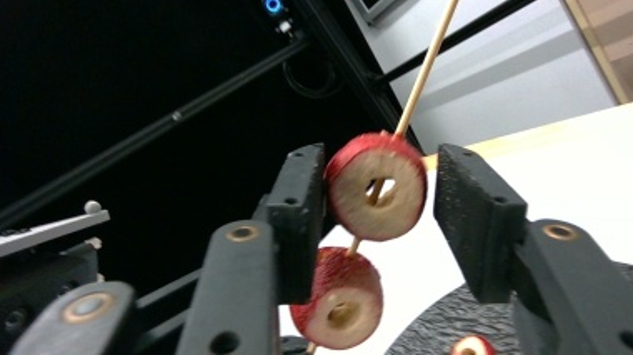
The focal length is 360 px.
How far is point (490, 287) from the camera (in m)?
0.076
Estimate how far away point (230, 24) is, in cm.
143.3
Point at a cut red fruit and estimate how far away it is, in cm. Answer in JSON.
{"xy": [375, 159], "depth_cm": 9.7}
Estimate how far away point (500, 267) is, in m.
0.075
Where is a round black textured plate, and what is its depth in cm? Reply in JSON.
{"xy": [457, 317], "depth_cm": 24.4}
